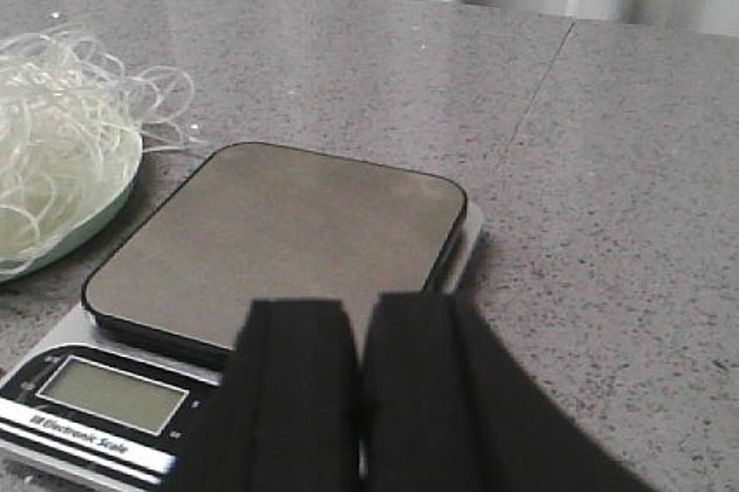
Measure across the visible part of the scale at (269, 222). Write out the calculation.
True size ≈ 21.5 cm
Edges: (0, 448), (410, 170)
Apparent size = √((410 − 0)² + (448 − 170)²) = 495 px
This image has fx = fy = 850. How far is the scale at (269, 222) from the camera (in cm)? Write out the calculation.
Distance = focal length × true size ÷ apparent size = 850 × 21.5 ÷ 495 = 36.9 cm
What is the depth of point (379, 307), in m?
0.105
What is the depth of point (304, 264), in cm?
36.6
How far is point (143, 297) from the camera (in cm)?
35.0
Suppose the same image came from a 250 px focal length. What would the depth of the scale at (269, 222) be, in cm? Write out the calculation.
Distance = focal length × true size ÷ apparent size = 250 × 21.5 ÷ 495 = 10.9 cm
